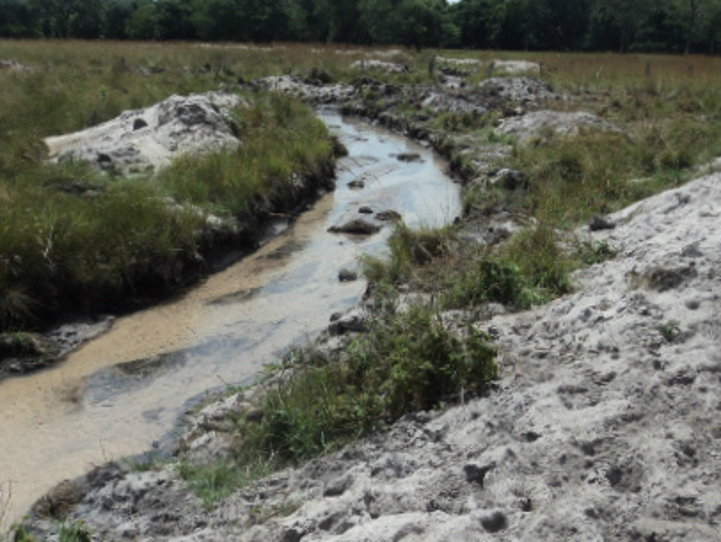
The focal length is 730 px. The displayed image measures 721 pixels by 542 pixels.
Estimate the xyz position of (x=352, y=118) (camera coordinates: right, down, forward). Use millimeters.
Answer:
(-318, -6023, 28630)

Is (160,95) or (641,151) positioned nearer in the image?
(641,151)

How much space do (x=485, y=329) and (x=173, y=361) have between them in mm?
3934

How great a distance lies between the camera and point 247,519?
15.5 feet

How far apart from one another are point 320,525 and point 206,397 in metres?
3.71

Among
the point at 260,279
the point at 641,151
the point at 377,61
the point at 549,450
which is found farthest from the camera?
the point at 377,61

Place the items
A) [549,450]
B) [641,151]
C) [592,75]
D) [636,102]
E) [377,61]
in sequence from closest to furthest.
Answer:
[549,450], [641,151], [636,102], [592,75], [377,61]

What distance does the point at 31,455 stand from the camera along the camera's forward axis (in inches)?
268

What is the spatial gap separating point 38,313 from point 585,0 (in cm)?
7942

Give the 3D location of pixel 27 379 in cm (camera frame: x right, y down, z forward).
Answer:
(-375, 122, 826)

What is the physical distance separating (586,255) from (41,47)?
35806 mm

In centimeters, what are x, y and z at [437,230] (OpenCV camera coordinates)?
(112, -60, 1065)

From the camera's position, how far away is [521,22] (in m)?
76.8

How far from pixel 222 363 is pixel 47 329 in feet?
7.92

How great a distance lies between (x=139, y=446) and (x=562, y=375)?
155 inches

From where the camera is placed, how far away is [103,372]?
845 cm

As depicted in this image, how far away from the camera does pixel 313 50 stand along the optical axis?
4514 centimetres

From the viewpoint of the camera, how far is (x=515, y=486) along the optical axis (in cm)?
426

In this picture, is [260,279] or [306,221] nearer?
[260,279]

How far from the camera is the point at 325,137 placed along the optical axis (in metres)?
19.9

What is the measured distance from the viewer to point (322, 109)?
30544 mm

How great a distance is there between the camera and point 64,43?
134ft

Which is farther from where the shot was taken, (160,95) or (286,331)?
(160,95)
